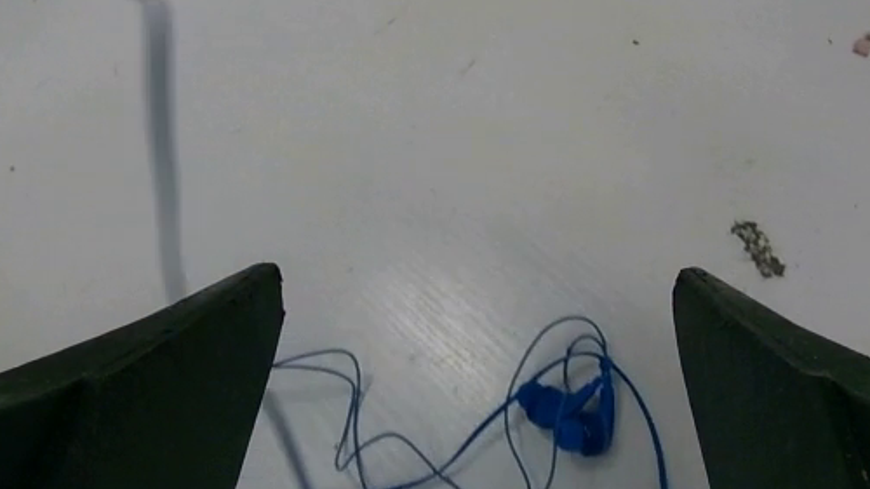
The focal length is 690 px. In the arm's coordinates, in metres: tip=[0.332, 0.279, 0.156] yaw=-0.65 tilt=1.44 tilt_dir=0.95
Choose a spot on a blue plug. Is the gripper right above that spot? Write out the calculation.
Blue plug: pixel (571, 415)
Spot straight below the gripper: (561, 427)
Gap right in the image ~ 0.004 m
Gap up in the image ~ 0.004 m
Image right, in the arm's axes = (cos(yaw), sin(yaw)) = (cos(-0.65), sin(-0.65)) = (0.796, -0.605)
Image up, in the arm's axes = (-sin(yaw), cos(yaw)) = (0.605, 0.796)
Move = gap right * image right + gap up * image up = 0.004 * (0.796, -0.605) + 0.004 * (0.605, 0.796) = (0.006, 0.001) m
New position = tip + move = (0.332, 0.279) + (0.006, 0.001) = (0.338, 0.280) m
Distance to move = sqrt(0.006**2 + 0.001**2) = 0.006 m
Lined up (within 0.02 m)? 0.006 < 0.02, so yes
